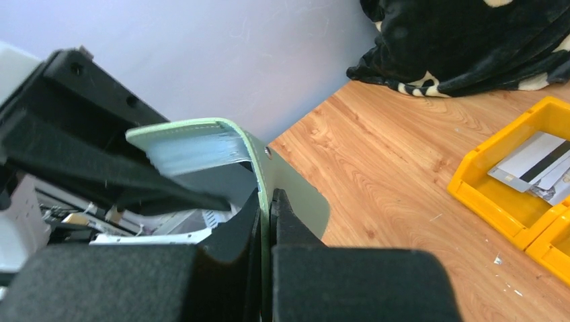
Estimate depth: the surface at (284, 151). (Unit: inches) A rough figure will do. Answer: Somewhere near 27 inches.
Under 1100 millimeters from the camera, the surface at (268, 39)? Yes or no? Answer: Yes.
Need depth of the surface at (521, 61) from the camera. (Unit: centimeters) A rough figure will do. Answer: 47 centimeters from the camera.
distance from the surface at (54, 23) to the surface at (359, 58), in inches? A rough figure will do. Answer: About 24 inches apart.
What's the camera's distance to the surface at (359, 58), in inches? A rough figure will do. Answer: That's 28 inches.
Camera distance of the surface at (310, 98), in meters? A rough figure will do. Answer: Close to 0.73 meters.
